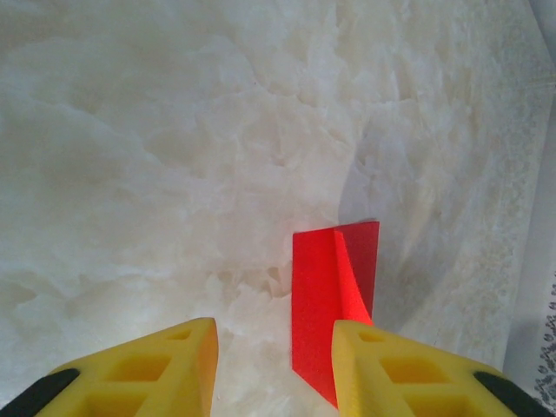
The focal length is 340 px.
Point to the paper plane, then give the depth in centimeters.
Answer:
(322, 294), 25.3 centimeters

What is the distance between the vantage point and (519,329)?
659 millimetres

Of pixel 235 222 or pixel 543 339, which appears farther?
pixel 543 339

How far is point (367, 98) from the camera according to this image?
0.264 meters

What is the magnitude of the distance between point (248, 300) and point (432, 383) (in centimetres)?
15.4

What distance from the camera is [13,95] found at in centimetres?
12.5

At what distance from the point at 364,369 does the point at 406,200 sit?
0.912ft

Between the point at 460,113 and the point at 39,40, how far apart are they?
389 millimetres

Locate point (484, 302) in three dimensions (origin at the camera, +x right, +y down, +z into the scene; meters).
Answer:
(0.314, 0.135, 0.502)

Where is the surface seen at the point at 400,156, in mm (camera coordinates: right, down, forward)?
(114, -49, 304)

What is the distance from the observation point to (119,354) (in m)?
0.071

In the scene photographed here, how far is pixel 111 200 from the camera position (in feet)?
0.497

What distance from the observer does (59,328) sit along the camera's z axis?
14.3cm

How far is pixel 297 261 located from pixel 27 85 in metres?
0.172

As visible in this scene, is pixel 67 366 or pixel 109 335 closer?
pixel 67 366

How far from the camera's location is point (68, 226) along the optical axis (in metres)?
0.141

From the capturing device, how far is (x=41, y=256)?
5.36 inches

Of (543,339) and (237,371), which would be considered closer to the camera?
(237,371)
